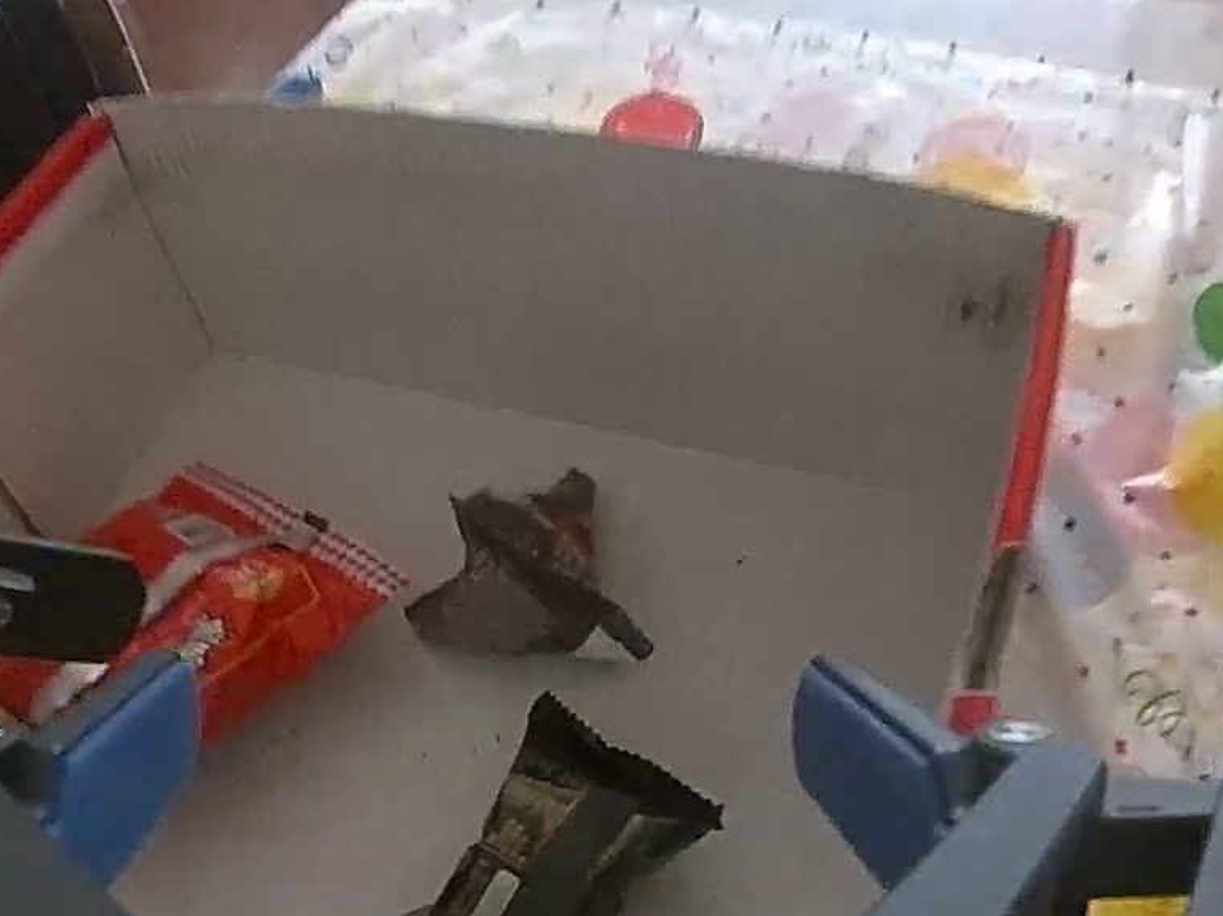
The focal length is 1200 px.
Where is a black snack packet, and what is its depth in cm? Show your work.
Pixel: (521, 594)
Opposite edges: (528, 653), (535, 492)
Apparent size = √((535 − 528)² + (653 − 492)²) = 161 px
Physical size ≈ 4.2 cm
Depth = focal length × physical size ÷ apparent size = 1200 × 4.2 ÷ 161 = 31.3 cm
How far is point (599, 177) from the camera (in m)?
0.29
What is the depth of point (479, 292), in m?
0.34
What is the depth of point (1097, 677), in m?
0.28
